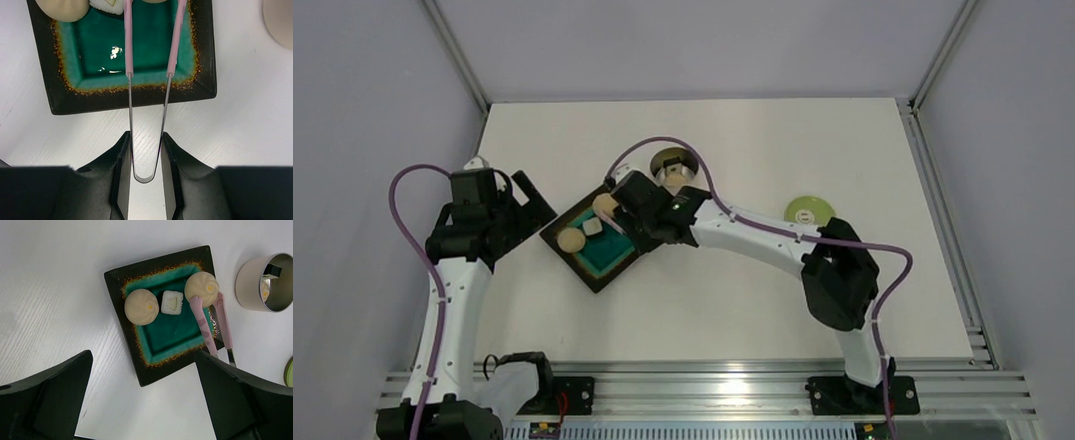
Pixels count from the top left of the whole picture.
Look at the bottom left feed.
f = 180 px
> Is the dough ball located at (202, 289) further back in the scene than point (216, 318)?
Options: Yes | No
No
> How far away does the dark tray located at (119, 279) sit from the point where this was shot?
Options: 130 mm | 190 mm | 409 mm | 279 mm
279 mm
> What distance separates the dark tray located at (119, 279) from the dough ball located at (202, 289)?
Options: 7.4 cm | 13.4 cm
13.4 cm
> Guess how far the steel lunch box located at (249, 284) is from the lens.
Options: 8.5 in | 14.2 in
14.2 in
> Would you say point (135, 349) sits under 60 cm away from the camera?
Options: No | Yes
Yes
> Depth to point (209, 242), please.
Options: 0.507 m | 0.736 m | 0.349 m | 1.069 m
0.349 m
